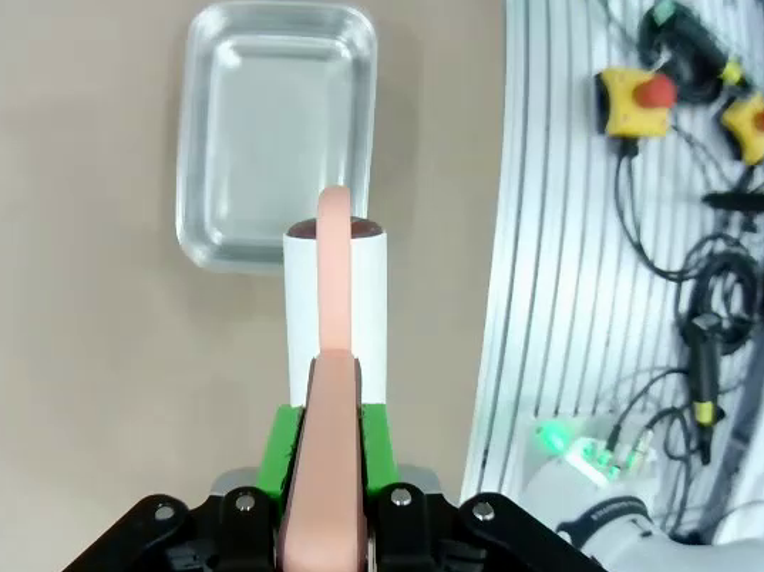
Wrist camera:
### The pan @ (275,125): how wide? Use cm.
13 cm

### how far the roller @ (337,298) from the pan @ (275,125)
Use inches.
8 in

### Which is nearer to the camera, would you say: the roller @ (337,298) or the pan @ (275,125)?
the roller

